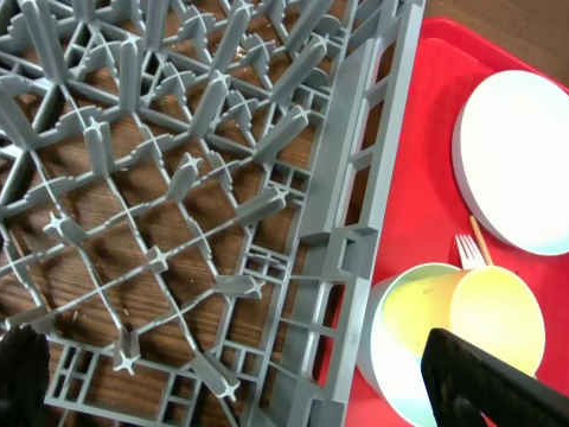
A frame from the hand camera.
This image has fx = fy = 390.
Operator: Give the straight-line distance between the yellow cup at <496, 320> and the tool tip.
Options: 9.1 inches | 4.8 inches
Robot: 9.1 inches
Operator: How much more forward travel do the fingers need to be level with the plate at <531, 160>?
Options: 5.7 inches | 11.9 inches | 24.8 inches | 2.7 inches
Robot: 11.9 inches
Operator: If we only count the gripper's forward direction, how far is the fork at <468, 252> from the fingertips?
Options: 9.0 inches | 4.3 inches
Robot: 9.0 inches
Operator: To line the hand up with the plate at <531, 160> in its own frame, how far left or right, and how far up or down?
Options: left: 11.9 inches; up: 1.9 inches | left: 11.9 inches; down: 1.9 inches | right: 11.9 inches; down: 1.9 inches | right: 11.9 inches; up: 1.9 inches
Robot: right: 11.9 inches; down: 1.9 inches
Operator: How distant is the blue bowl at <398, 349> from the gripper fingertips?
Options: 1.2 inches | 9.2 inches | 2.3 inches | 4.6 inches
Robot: 9.2 inches
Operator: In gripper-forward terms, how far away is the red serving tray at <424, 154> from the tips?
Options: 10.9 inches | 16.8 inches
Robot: 10.9 inches
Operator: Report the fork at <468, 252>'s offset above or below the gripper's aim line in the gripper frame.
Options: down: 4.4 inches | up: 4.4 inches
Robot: down: 4.4 inches
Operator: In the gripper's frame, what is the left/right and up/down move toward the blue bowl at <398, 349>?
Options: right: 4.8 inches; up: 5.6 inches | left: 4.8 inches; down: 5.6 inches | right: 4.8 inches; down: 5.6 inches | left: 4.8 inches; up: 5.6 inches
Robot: right: 4.8 inches; down: 5.6 inches
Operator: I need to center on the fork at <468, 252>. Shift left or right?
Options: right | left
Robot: right
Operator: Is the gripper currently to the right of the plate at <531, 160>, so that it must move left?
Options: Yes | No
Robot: No
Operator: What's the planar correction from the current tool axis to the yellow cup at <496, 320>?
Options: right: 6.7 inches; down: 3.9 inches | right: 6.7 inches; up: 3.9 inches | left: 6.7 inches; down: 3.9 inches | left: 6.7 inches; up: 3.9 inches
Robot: right: 6.7 inches; down: 3.9 inches
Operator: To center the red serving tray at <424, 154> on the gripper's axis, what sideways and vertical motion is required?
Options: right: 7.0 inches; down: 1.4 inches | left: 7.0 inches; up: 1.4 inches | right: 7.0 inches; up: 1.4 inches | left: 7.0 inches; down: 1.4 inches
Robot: right: 7.0 inches; down: 1.4 inches
